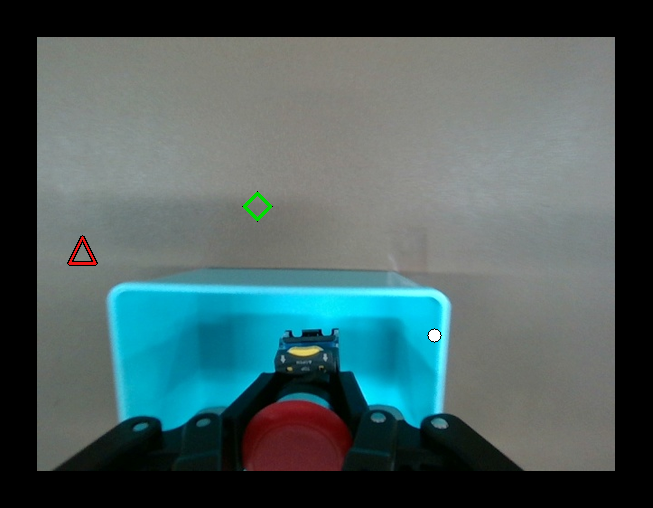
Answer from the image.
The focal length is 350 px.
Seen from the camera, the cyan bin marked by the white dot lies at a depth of 15.4 centimeters.
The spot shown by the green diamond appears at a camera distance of 20.9 centimeters.
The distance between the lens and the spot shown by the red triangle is 21.5 centimeters.
